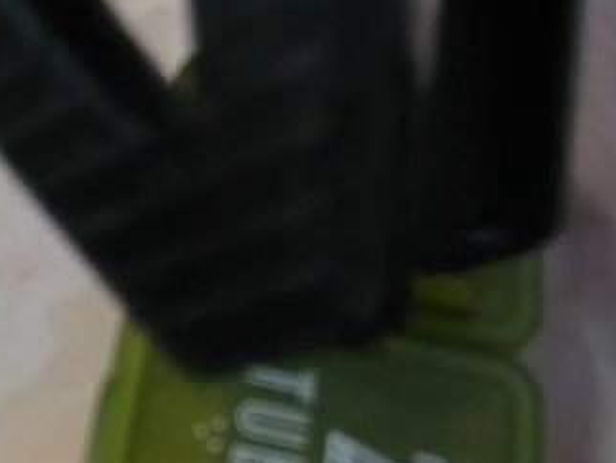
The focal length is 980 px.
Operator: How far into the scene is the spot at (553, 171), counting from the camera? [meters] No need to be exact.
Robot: around 0.08 m
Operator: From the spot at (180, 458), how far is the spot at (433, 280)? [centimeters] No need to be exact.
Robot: around 3 cm
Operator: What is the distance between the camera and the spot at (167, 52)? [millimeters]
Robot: around 144 mm
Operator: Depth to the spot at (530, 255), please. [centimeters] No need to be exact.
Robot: around 10 cm
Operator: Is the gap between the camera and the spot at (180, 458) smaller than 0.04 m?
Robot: nope
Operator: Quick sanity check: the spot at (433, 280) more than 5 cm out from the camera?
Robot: yep
